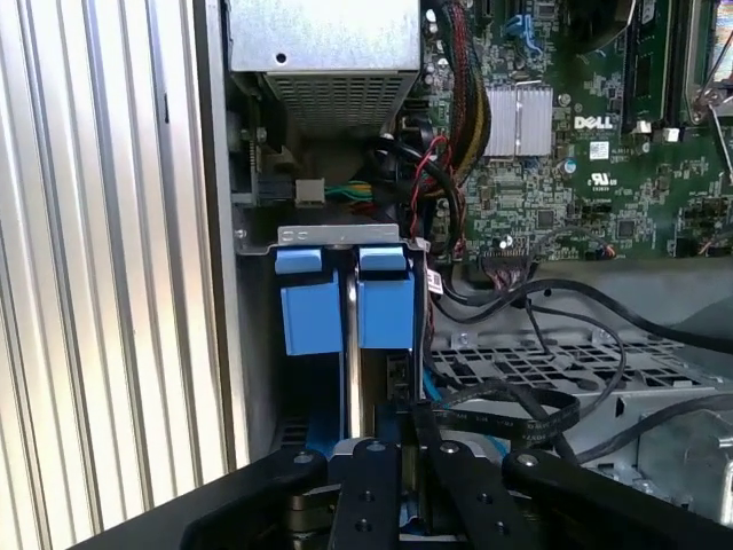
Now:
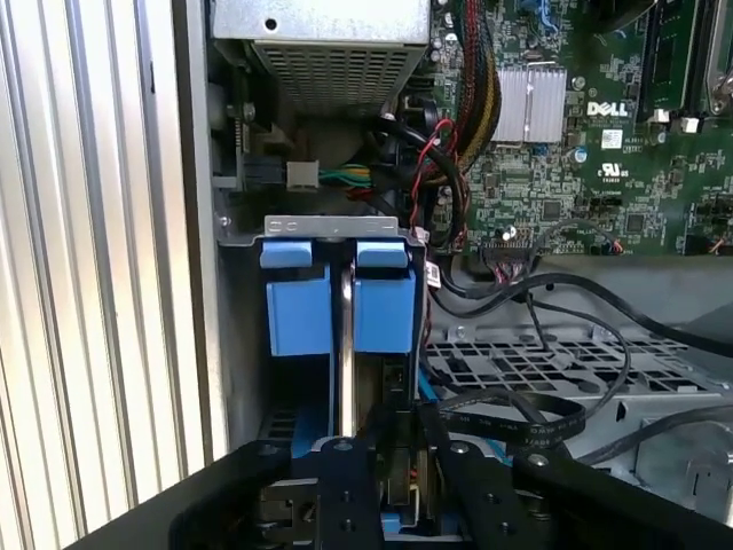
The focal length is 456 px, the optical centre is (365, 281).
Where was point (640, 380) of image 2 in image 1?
[637, 378]
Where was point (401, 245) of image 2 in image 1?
[400, 249]
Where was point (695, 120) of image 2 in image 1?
[676, 130]
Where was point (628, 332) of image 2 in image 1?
[626, 335]
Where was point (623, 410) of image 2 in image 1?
[622, 406]
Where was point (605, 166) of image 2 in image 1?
[594, 176]
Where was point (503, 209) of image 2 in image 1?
[499, 219]
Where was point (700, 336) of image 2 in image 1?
[695, 333]
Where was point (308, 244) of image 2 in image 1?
[318, 251]
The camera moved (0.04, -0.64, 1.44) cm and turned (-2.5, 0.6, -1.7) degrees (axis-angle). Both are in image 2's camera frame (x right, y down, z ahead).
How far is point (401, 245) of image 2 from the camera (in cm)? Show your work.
In image 1: (400, 249)
Lens distortion: small
With the camera's turn undone = (400, 249) rotated by (2.5, -0.6, 1.7) degrees = (397, 230)
Disparity in y = 230 - 245 = -15 px
Pixels from centre = 230 - 281 = -51 px
Depth = (focal length * move down - pixels from centre * move ahead) / disparity = (456 * (-0.64) - (-51) * 1.44) / (-15) = (-291.84 - (-73.44)) / (-15) = -218.4 / (-15) = 14.6 cm
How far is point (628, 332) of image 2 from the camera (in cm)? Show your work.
In image 1: (626, 335)
Lens distortion: small
With the camera's turn undone = (626, 335) rotated by (2.5, -0.6, 1.7) degrees = (617, 322)
Disparity in x = 617 - 628 = -11 px
Pixels from centre = 617 - 365 = 252 px
Depth = (focal length * move right - pixels from centre * move ahead) / disparity = (456 * 0.04 - 252 * 1.44) / (-11) = (18.24 - 362.88) / (-11) = -344.64 / (-11) = 31.3 cm
